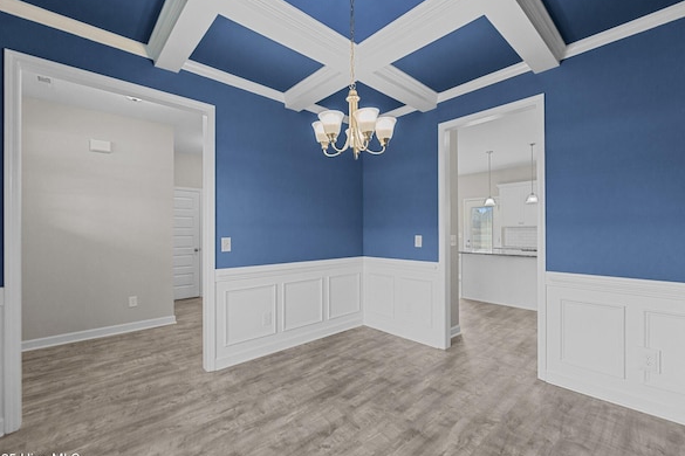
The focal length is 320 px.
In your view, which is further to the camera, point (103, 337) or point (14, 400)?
point (103, 337)

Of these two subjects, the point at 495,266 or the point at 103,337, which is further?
the point at 495,266

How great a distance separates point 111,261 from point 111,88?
8.48 ft

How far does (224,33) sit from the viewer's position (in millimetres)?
2510

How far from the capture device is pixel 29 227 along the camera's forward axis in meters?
3.75

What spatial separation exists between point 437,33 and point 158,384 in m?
3.67

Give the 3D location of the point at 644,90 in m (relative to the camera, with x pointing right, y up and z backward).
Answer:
(2.25, 1.02, -2.33)

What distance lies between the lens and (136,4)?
2.22 metres

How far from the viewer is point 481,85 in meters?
3.25

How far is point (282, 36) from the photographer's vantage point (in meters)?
2.36

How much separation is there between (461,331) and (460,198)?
6181 millimetres

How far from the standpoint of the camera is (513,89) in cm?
304

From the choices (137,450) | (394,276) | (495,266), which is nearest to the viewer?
(137,450)

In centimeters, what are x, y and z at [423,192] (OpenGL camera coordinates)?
(98, 43, -382)

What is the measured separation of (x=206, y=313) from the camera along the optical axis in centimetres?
309

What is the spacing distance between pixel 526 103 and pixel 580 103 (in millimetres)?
430

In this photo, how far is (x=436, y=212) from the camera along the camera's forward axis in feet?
12.1

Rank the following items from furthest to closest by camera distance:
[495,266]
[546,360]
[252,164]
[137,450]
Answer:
1. [495,266]
2. [252,164]
3. [546,360]
4. [137,450]

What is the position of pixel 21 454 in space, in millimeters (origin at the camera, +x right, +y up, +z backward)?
(-1936, -1370, -1935)

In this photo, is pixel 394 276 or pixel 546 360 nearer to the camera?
pixel 546 360

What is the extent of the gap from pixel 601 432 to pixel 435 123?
123 inches

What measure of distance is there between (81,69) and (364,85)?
97.0 inches

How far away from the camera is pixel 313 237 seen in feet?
12.9
